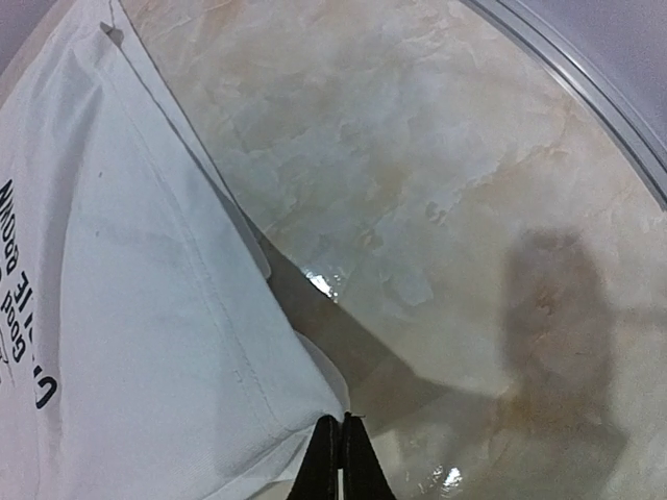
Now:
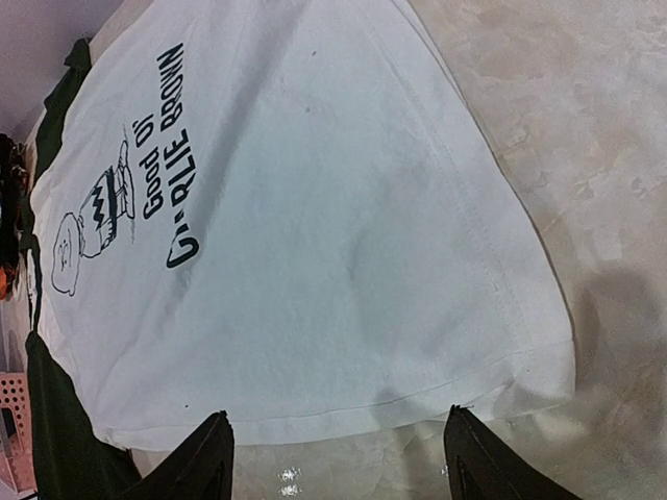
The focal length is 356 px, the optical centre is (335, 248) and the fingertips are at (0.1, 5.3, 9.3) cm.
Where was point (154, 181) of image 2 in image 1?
[14, 325]
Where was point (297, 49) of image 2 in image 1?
[87, 172]
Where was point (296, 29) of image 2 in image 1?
[85, 151]
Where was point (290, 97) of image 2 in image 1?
[85, 223]
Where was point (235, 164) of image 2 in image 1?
[61, 297]
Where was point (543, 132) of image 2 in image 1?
[314, 194]
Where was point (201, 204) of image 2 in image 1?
[45, 343]
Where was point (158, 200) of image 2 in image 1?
[22, 343]
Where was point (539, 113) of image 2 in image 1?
[306, 172]
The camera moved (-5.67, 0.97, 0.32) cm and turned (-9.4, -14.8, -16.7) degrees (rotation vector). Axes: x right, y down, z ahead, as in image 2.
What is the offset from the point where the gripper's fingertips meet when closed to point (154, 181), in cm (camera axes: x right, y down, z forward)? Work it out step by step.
Match in image 1: (14, 325)
Lens distortion: too large to triangulate
Depth ≈ 25.8 cm
Right of the camera ≈ -14.5 cm
Down from the camera ≈ -5.4 cm
From the fingertips = (right, down, depth) − fingertips = (-14.5, -5.4, 25.8) − (0.1, 5.3, 9.3) = (-14.6, -10.7, 16.5) cm
Between the fingers? no
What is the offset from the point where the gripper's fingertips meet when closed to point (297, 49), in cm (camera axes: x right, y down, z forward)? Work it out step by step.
Match in image 1: (87, 172)
Lens distortion: too large to triangulate
Depth ≈ 20.4 cm
Right of the camera ≈ -2.4 cm
Down from the camera ≈ -12.9 cm
From the fingertips = (right, down, depth) − fingertips = (-2.4, -12.9, 20.4) − (0.1, 5.3, 9.3) = (-2.5, -18.2, 11.1) cm
Between the fingers? no
